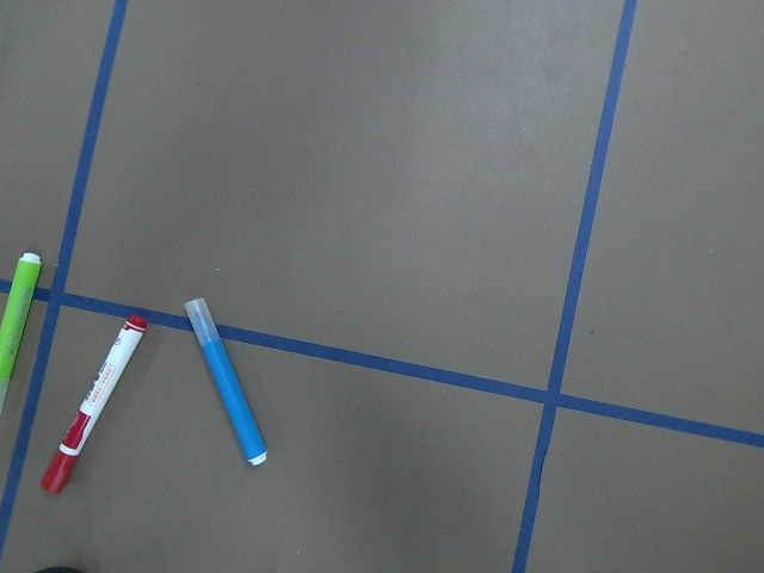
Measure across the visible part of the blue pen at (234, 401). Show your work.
Real size ≈ 13.4 cm
Opposite edges: (192, 300), (260, 463)
Size in pixels = sqrt((260 - 192)^2 + (463 - 300)^2) = 177 px
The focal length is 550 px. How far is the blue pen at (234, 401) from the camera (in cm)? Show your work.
Distance = focal length * real size / size in pixels = 550 * 13.4 / 177 = 41.6 cm
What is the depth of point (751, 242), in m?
0.438
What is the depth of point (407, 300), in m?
0.433
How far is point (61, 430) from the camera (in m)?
0.426
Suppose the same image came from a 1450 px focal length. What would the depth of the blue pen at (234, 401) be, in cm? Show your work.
Distance = focal length * real size / size in pixels = 1450 * 13.4 / 177 = 109.8 cm
